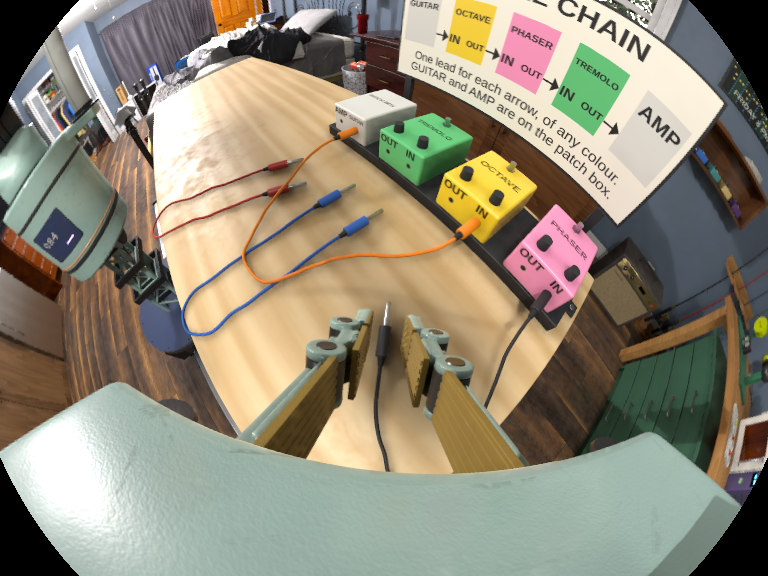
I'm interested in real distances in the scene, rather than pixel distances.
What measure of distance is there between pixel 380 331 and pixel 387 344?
0.053 feet

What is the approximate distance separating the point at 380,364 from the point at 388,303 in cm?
6.9

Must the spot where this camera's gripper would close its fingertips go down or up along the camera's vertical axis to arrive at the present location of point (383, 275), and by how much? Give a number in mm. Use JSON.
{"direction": "up", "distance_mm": 55}

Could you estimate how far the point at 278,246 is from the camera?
318 mm

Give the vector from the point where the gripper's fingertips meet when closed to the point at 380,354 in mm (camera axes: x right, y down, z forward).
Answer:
(-6, 29, 62)

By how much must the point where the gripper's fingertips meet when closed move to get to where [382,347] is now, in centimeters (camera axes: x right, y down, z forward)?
(-0.4, 2.2, 6.5)

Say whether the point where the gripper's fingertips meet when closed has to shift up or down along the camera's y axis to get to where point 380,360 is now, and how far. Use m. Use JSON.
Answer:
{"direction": "down", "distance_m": 0.036}

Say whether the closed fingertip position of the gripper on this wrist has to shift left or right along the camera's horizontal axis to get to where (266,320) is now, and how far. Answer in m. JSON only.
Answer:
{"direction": "left", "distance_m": 0.143}

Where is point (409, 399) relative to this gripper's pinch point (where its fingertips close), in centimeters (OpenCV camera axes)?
(2.5, 8.0, 5.7)

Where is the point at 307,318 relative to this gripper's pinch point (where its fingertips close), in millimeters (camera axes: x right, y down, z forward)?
(-91, -5, 86)

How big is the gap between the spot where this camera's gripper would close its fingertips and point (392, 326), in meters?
0.089

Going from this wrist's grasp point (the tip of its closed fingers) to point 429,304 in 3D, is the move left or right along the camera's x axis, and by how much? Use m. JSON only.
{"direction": "right", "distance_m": 0.052}

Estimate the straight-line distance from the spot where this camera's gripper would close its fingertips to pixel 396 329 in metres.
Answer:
0.089

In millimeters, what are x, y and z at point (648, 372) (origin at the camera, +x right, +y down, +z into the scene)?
(1397, 446, 751)

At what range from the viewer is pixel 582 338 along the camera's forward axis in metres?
1.122

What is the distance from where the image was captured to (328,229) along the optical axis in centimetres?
33.3

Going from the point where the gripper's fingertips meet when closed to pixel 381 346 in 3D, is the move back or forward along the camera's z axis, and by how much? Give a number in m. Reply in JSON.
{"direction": "forward", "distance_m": 0.065}

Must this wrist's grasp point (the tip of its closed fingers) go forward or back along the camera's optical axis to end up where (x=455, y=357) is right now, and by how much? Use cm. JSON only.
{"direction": "back", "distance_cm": 6.8}

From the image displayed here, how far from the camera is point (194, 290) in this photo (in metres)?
0.281
